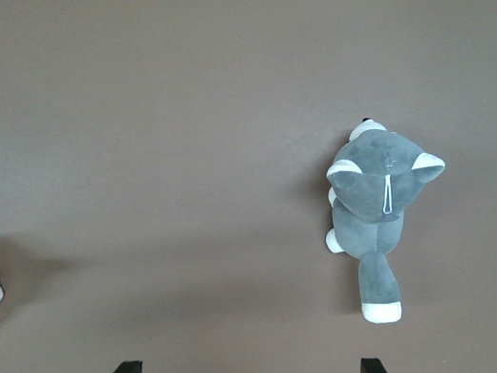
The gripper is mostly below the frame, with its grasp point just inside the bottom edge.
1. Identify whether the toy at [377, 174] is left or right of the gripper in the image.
Right
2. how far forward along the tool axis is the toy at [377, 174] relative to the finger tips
Around 28.0cm
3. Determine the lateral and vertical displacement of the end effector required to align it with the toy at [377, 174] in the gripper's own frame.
Right 13.1cm, up 9.4cm
